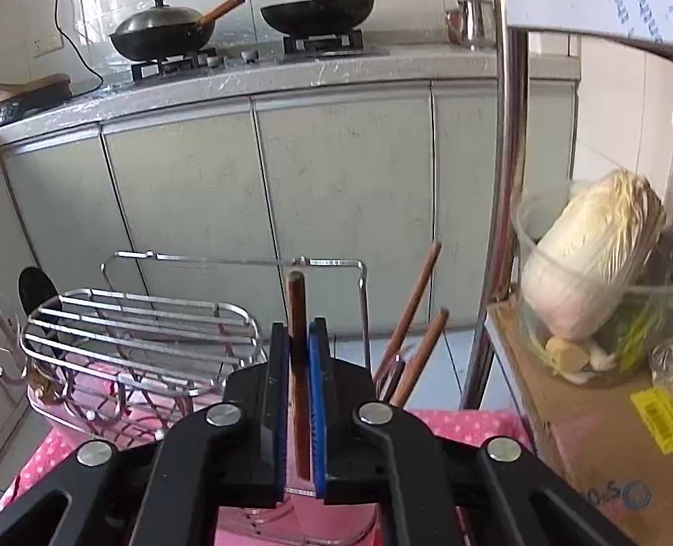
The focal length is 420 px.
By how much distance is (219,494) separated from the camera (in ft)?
0.228

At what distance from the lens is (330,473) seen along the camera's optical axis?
2.86 inches

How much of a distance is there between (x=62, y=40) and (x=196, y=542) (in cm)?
177.0

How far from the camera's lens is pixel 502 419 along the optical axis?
0.388 metres

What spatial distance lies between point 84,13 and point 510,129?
1546 mm

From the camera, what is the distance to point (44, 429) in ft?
3.014

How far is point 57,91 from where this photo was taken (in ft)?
3.119

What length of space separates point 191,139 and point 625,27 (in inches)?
34.65

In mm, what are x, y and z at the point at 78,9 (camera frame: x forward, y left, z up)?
(1104, 957, 973)

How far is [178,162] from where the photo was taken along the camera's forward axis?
35.61 inches

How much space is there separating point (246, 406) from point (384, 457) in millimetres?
33

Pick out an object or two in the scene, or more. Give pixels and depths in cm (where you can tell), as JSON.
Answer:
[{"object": "upright brown wooden chopstick", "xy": [296, 301]}, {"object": "wire rack", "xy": [139, 328]}, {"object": "metal shelf post", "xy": [510, 118], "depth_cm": 41.3}, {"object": "cabbage", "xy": [593, 247], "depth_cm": 35.6}, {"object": "cardboard box", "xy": [627, 477]}]

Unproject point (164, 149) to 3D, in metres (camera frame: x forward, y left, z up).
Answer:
(0.886, 0.400, 0.284)

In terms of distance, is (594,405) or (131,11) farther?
(131,11)

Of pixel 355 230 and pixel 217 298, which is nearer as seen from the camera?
pixel 355 230

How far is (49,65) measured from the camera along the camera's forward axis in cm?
120.6

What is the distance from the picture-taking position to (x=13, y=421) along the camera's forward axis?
88.0 centimetres
